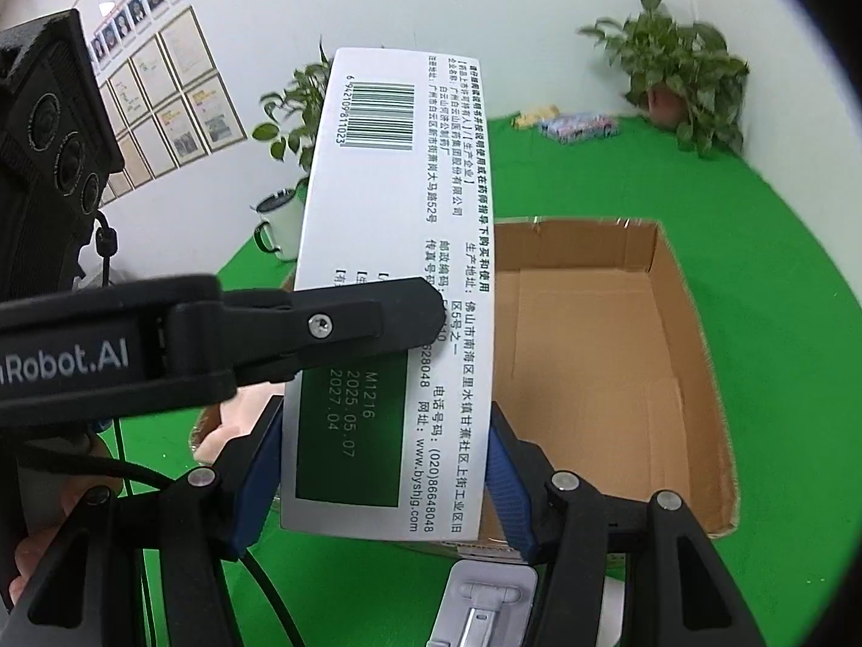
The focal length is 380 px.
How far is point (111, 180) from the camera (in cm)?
179.6
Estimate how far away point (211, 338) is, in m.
0.064
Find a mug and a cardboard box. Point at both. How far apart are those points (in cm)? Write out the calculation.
Mug: at (282, 211), depth: about 61.7 cm
Cardboard box: at (605, 377), depth: about 29.3 cm
Offset in the image plane: about 43.5 cm
Depth offset = 61.7 - 29.3 = 32.4 cm
Straight-line distance = sqrt(offset in the image plane^2 + depth offset^2) = sqrt(43.5^2 + 32.4^2) = 54.2 cm
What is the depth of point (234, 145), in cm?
140.1
